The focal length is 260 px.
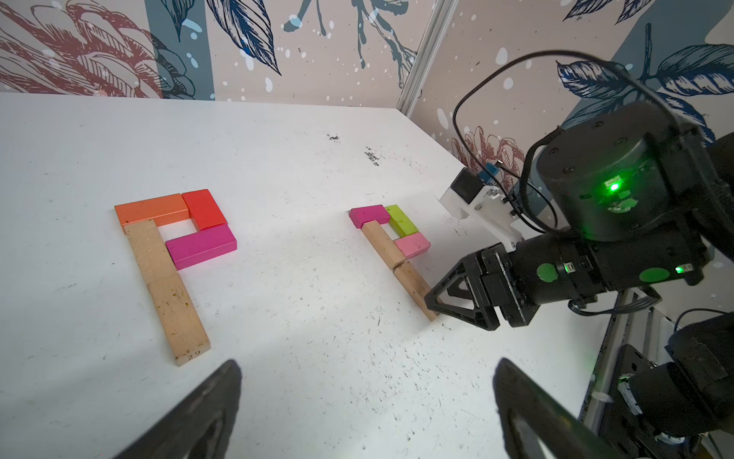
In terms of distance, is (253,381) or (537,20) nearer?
(253,381)

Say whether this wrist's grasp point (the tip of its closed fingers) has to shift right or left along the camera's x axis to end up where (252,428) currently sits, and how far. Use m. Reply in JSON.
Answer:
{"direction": "left", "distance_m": 0.088}

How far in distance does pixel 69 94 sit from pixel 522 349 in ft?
2.502

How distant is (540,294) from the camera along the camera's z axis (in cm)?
22.8

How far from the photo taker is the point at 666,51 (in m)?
0.422

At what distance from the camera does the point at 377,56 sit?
0.708 meters

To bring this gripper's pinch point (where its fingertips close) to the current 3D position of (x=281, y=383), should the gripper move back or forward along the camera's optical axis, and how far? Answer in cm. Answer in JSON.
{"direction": "forward", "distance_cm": 13.1}

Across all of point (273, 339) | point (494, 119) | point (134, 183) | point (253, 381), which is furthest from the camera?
point (494, 119)

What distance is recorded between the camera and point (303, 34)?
0.565 metres

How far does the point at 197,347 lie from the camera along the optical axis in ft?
0.693

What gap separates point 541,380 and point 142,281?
0.457m

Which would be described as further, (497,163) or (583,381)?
(497,163)

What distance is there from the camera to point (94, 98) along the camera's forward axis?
39.5 centimetres

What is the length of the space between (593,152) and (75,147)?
1.755ft

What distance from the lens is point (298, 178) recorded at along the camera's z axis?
428mm

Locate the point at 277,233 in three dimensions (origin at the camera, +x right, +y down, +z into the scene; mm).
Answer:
(-114, 11, 336)

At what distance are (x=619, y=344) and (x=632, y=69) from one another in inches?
17.45

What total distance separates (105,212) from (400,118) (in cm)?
70.2

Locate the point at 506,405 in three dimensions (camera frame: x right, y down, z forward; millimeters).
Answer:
(48, 57, 87)

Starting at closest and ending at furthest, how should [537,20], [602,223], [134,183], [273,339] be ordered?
[602,223], [273,339], [134,183], [537,20]

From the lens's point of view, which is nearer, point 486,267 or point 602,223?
point 602,223

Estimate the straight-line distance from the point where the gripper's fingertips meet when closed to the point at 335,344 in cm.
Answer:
18.4

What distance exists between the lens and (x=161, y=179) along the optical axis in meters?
0.333

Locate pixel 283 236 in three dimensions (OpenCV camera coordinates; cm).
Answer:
(-10.7, 1.5, 33.5)

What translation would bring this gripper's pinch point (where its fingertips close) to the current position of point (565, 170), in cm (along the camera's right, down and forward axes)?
(13.3, -8.4, 7.5)

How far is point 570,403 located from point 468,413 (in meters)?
0.152

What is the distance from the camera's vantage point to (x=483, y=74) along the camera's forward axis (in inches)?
26.03
